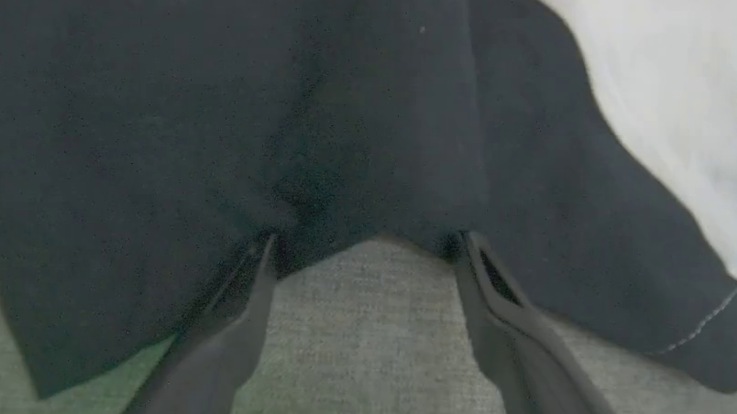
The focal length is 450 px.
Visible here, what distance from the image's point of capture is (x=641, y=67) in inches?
5.47

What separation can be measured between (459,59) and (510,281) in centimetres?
5.6

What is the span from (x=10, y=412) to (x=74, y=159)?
0.052m

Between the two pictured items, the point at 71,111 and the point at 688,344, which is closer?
the point at 71,111

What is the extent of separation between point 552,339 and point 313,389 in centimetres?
5.1

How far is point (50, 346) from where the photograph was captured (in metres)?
0.084

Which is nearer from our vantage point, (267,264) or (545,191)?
(267,264)

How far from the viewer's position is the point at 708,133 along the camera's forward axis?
0.142 meters

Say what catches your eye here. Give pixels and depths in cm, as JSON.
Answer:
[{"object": "black sleeve", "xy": [157, 103], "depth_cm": 10.2}]

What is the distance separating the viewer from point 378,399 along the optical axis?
0.329 ft

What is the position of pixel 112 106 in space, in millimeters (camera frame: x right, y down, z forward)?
(-58, -23, 98)

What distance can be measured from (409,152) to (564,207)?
0.048 m

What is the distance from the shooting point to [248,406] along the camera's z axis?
0.303ft

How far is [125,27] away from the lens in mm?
103

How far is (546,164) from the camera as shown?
123mm

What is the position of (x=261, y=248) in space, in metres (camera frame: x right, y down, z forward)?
(-0.024, 0.009, 0.099)

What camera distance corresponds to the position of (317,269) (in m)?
0.102
